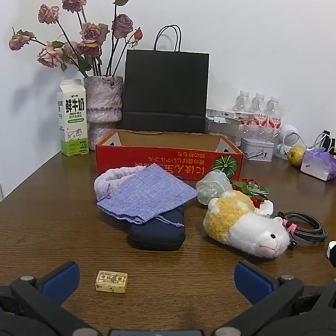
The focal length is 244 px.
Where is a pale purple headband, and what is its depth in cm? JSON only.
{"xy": [109, 182], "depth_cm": 37.8}
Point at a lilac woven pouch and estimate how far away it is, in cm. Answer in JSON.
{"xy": [147, 193], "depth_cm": 37.2}
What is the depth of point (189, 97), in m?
0.680
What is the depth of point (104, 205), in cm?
34.1
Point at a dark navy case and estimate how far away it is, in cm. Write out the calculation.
Pixel: (158, 236)
Edges: (132, 244), (184, 226)
Size in pixels = √((184 - 132)² + (244 - 226)²) = 55 px
Physical size ≈ 7.0 cm
Depth = focal length × physical size / size in pixels = 244 × 7.0 / 55 = 31.1 cm
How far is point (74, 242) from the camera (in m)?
0.314
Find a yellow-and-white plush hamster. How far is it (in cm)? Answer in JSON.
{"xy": [246, 227], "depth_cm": 28.3}
